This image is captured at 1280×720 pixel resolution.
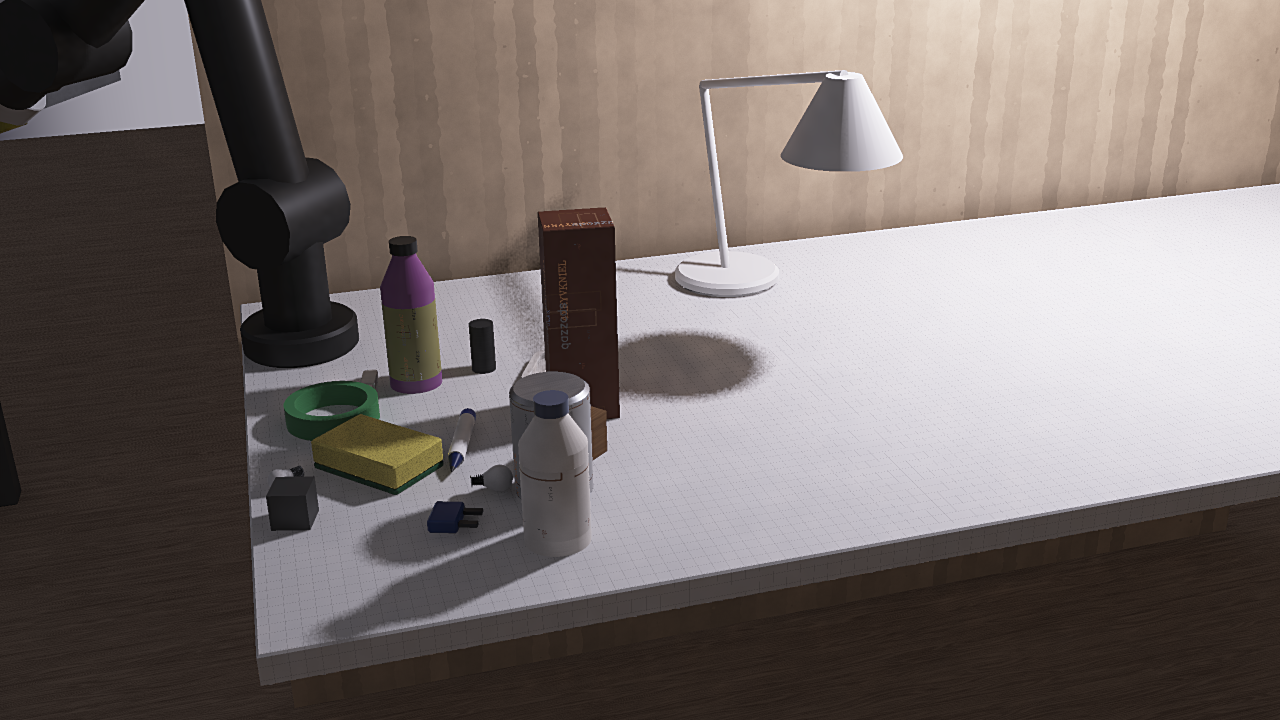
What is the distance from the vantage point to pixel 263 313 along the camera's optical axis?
1.559 m

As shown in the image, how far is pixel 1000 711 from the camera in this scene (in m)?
1.983

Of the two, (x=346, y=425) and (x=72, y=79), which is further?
(x=72, y=79)

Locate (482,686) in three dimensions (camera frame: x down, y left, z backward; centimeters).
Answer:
(50.7, 24.5, -206.2)

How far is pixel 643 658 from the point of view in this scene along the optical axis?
6.951 feet

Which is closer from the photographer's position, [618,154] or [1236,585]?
[618,154]

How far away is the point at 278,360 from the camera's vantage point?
1.532m

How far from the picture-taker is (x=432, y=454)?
129.3 centimetres

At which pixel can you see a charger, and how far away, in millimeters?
(451, 517), 1195 millimeters

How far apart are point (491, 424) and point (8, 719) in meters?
1.117

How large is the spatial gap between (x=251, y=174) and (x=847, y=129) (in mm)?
660

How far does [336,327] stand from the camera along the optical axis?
1.558 meters

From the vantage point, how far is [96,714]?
2.017 m

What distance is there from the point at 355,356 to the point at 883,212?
0.840m

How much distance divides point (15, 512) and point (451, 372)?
1.487m

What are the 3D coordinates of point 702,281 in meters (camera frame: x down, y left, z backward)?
(-0.102, -0.081, -1.723)

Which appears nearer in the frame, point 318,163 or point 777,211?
point 318,163

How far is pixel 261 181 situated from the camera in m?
1.468

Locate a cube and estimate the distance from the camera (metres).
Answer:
(292, 503), 1.195 metres
